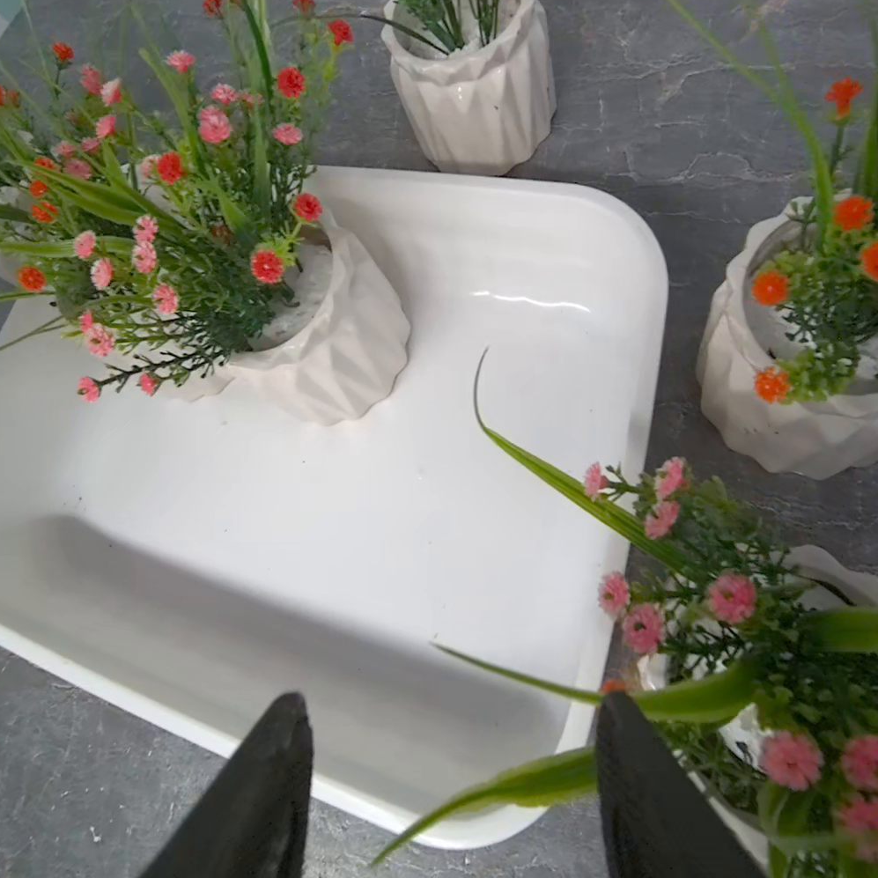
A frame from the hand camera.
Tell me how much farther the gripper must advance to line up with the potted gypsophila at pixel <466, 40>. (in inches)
Approx. 12.3 inches.
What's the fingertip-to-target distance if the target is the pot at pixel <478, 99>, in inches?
Approx. 11.9 inches.
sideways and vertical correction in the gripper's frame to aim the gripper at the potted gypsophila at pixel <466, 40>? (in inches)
Right: 0.1 inches; up: 4.3 inches.
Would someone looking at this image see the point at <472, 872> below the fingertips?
Yes.
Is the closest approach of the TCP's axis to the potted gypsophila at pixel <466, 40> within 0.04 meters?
No.
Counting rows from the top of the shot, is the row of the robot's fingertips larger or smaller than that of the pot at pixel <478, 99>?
Larger.
